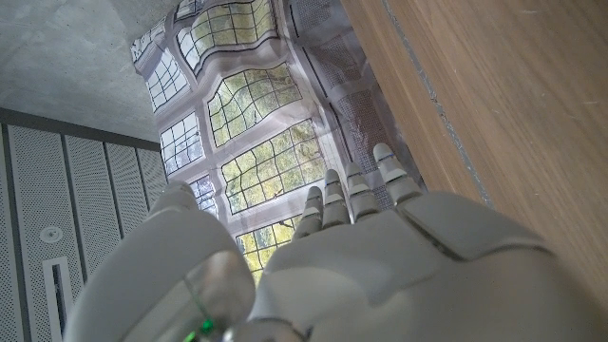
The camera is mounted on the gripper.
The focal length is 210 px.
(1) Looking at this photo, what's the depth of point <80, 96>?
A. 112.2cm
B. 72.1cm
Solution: A.
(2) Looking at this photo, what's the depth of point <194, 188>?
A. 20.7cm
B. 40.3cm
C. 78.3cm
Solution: C.
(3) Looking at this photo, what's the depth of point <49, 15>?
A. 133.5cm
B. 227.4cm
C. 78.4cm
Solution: C.
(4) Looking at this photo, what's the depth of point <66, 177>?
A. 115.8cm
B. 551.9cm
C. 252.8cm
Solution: A.
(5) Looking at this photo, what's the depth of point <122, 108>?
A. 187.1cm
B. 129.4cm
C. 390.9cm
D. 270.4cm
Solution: B.
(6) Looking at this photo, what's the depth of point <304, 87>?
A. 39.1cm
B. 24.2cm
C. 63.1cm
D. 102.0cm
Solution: C.
